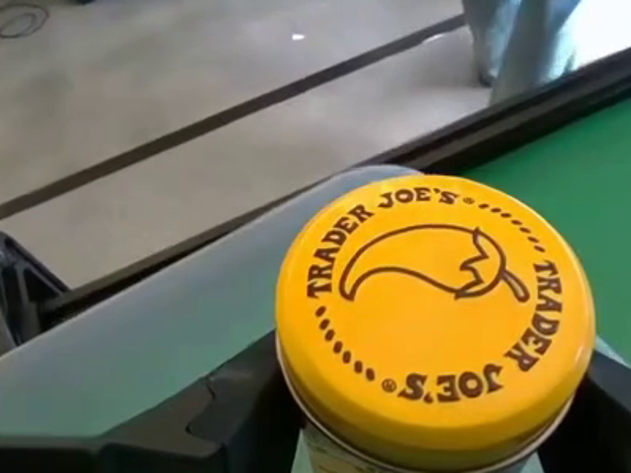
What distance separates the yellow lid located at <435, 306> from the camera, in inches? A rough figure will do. 3in.
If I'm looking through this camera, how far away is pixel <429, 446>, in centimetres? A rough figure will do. 6cm.
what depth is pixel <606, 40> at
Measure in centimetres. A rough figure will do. 159cm.
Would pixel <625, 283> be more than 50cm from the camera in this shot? No.
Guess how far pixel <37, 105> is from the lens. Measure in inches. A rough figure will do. 72in.
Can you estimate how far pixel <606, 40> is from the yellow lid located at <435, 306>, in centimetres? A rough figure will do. 188cm.
